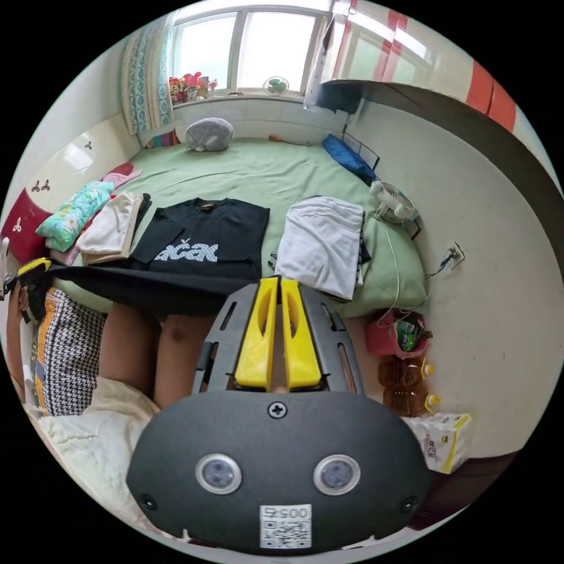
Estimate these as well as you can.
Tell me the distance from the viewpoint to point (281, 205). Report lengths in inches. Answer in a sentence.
In camera coordinates, point (281, 205) has a depth of 25 inches.
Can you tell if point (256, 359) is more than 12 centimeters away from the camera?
Nope.
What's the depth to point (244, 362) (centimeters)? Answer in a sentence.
Point (244, 362) is at a depth of 7 centimeters.
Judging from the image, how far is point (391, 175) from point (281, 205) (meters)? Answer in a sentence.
The distance of point (391, 175) from point (281, 205) is about 0.81 meters.
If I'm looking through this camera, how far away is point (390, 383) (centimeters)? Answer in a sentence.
Point (390, 383) lies at roughly 68 centimeters from the camera.
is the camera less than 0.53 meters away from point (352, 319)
Nope.
